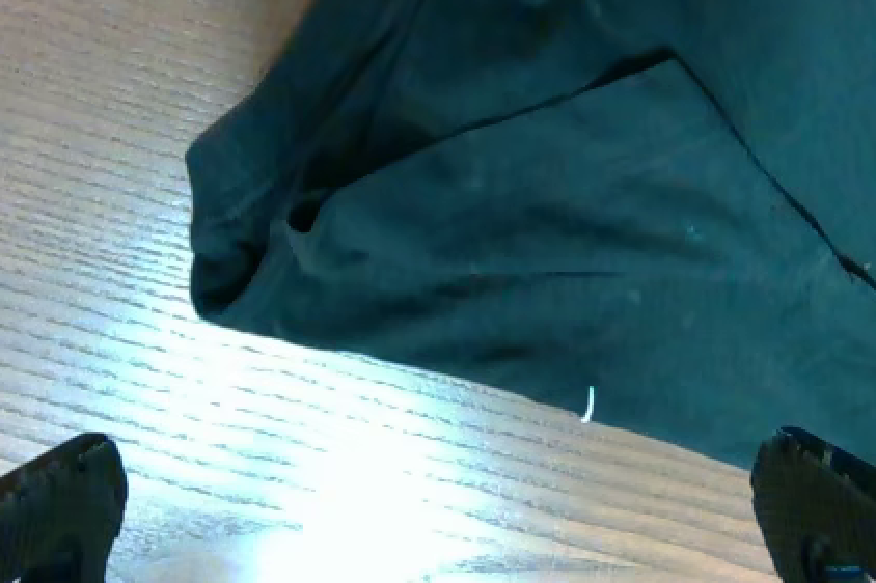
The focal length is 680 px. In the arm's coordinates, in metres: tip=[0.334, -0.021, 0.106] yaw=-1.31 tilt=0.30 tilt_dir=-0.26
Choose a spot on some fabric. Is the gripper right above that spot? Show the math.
Fabric: at (613, 158)
Spot straight below the gripper: (382, 265)
Gap right in the picture ≈ 0.073 m
Gap up in the picture ≈ 0.031 m
Picture right, in the arm's axes = (cos(yaw), sin(yaw)) = (cos(-1.31), sin(-1.31)) = (0.258, -0.966)
Picture up, in the arm's axes = (-sin(yaw), cos(yaw)) = (0.966, 0.258)
Move = gap right × picture right + gap up × picture up = 0.073 × (0.258, -0.966) + 0.031 × (0.966, 0.258) = (0.049, -0.063) m
Goal = tip + move = (0.334, -0.021) + (0.049, -0.063) = (0.383, -0.084) m
Length of the move = √(0.049² + (-0.063)²) = 0.080 m
Lined up (within 0.02 m)? 0.080 ≥ 0.02, so no
